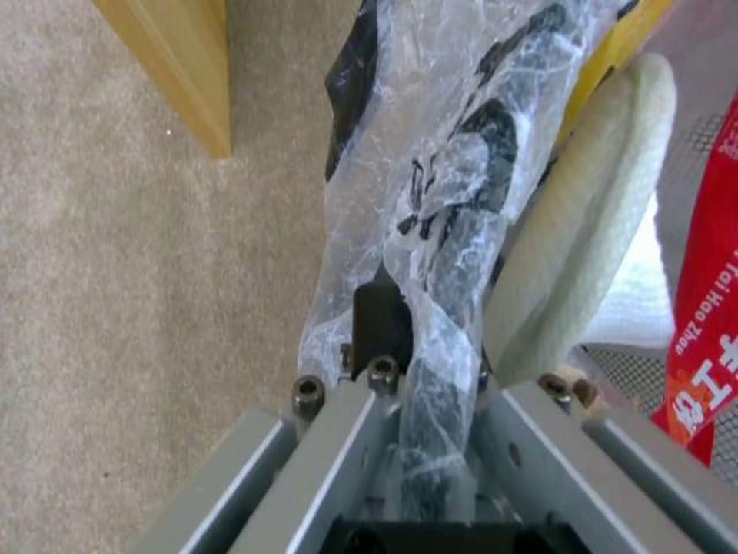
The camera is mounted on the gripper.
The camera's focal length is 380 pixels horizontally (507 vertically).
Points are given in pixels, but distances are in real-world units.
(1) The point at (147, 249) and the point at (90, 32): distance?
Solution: 26.2 centimeters.
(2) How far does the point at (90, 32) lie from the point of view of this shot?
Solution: 52.2 centimeters.
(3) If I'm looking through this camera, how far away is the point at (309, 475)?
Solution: 7.3 centimeters.
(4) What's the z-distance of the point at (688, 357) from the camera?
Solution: 17.5 centimeters.
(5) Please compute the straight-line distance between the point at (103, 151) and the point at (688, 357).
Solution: 61.9 centimeters.
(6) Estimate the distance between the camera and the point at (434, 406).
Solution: 9.6 centimeters.
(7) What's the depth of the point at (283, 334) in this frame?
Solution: 45.3 centimeters.
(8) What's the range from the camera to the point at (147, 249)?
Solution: 47.4 centimeters.
